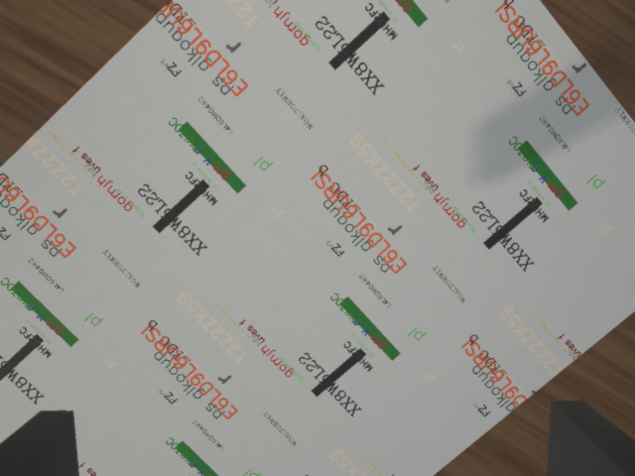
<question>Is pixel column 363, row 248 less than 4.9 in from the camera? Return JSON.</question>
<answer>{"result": false}</answer>
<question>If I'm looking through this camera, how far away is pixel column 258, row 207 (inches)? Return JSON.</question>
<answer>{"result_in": 7.4}</answer>
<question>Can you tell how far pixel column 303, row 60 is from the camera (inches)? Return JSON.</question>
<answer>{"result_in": 7.1}</answer>
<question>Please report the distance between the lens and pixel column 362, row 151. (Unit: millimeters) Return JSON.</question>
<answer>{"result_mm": 186}</answer>
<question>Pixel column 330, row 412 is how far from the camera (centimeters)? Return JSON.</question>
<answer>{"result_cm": 20.1}</answer>
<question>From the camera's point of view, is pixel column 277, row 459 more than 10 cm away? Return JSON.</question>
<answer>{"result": true}</answer>
